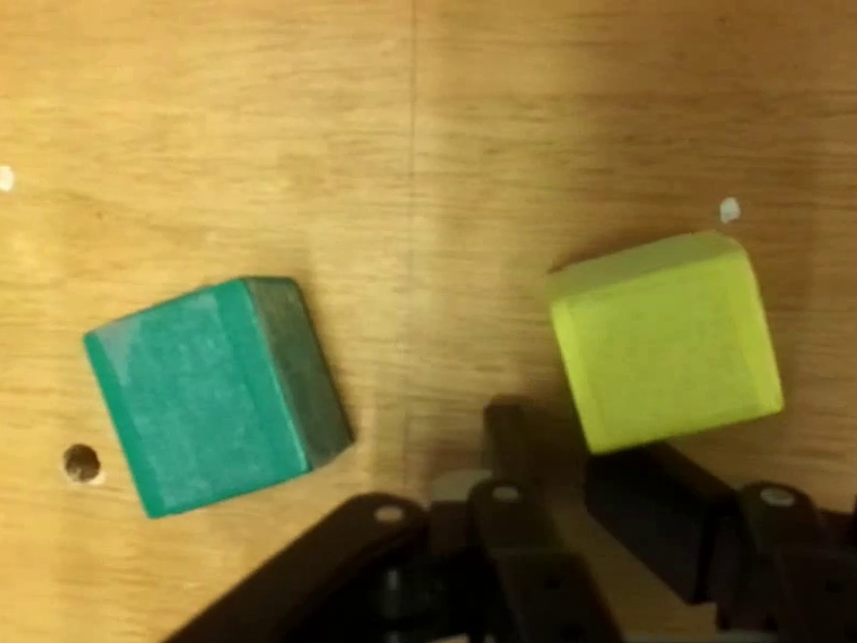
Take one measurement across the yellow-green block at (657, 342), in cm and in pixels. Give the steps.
True size ≈ 3.4 cm
Endpoints: (563, 366), (765, 315)
Size in the image = √((765 − 563)² + (366 − 315)²) = 208 px
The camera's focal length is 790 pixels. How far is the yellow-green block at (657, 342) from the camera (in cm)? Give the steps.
Depth = focal length × true size ÷ size in the image = 790 × 3.4 ÷ 208 = 12.9 cm
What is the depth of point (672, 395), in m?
0.136
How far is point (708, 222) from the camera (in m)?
0.160
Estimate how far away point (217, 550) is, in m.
0.189
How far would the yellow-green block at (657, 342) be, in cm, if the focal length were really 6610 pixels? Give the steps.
Depth = focal length × true size ÷ size in the image = 6610 × 3.4 ÷ 208 = 108.0 cm
